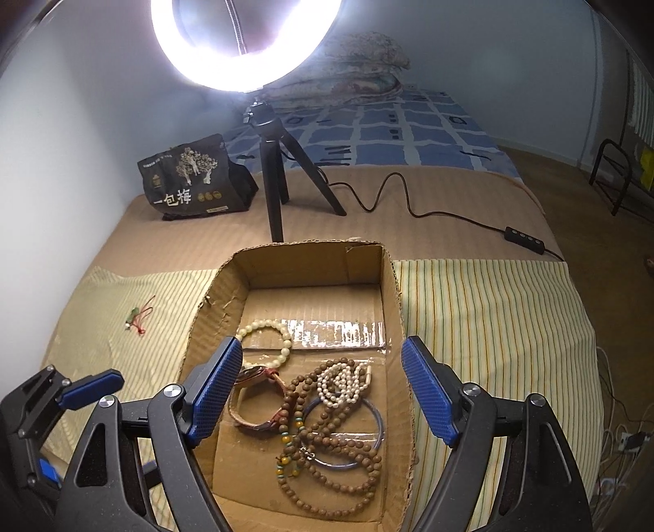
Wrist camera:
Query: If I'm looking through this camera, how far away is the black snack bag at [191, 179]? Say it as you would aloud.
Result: Thirty-eight centimetres.
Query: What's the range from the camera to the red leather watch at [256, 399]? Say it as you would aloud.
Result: Twenty-one centimetres.
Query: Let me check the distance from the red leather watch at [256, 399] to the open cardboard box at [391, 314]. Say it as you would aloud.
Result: Fourteen centimetres.
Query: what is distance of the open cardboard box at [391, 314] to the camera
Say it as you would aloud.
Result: Twenty-one centimetres.
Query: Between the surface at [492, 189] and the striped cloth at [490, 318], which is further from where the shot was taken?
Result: The surface at [492, 189].
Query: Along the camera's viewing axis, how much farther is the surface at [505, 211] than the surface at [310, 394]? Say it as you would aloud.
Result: Twelve centimetres.
